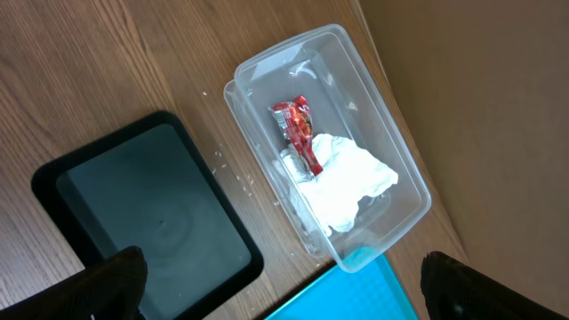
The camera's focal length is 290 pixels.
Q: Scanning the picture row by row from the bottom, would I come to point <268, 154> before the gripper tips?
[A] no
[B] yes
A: [A] no
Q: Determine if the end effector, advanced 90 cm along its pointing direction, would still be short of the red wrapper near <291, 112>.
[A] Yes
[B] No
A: [B] No
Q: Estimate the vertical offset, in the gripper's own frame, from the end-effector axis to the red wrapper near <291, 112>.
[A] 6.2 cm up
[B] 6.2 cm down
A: [B] 6.2 cm down
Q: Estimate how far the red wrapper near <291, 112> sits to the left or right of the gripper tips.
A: 0.8 cm right
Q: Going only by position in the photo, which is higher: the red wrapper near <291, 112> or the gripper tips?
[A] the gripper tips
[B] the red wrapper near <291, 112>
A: [B] the red wrapper near <291, 112>
